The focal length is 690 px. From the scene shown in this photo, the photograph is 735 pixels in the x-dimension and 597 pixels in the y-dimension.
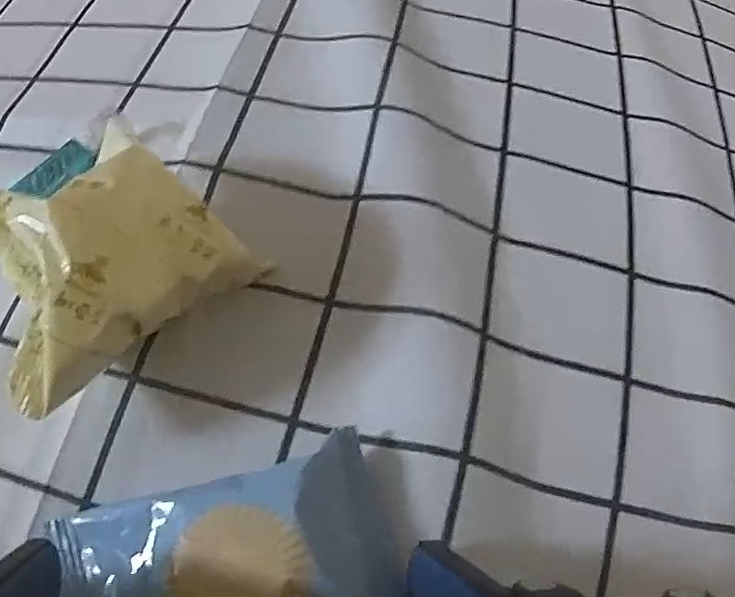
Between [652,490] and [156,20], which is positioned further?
[156,20]

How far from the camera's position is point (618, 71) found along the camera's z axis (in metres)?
0.267

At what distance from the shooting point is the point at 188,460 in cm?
17.4

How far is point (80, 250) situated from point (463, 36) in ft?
0.614

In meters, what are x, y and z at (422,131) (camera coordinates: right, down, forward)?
(0.020, -0.058, 0.234)

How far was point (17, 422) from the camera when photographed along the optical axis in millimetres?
175

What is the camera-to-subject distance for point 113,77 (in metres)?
0.249

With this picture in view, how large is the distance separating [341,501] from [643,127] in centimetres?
18.8

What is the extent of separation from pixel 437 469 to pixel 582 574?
0.160 feet

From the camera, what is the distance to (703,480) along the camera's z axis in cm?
18.0

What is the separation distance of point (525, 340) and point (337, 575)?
90 mm

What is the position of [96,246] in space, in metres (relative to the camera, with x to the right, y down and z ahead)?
(-0.064, -0.014, 0.154)

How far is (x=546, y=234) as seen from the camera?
8.63 inches

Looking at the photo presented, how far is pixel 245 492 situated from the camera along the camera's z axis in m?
0.153

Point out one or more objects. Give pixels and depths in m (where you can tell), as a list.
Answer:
- pale yellow pouch (114,261): 0.157 m
- light blue cake packet (151,548): 0.146 m
- checked tablecloth (574,223): 0.223 m
- small teal packet (58,168)

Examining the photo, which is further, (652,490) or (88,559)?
(652,490)

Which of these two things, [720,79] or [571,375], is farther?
[720,79]

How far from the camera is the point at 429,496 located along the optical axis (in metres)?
0.170
